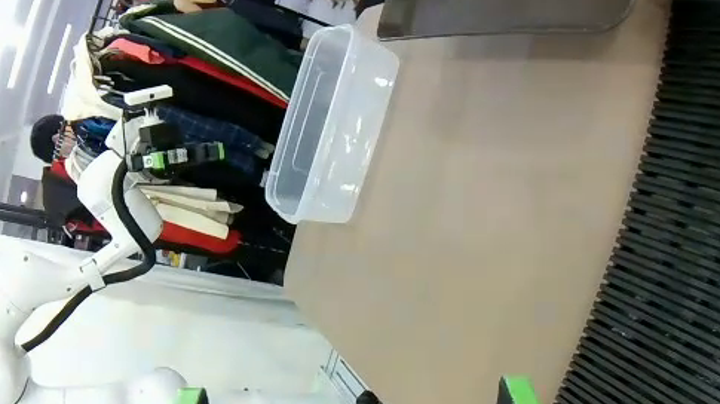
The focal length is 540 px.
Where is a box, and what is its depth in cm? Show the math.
Location: (330, 119)
Edges: (303, 219), (361, 32)
Size in the image = √((361 − 303)² + (219 − 32)²) = 196 px
Physical size ≈ 30.1 cm
Distance from the camera = focal length × physical size ÷ size in the image = 540 × 30.1 ÷ 196 = 82.9 cm
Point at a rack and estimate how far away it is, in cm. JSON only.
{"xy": [701, 245], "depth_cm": 32.9}
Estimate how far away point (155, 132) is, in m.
0.80
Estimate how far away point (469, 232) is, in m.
0.61
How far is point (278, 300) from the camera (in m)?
2.36
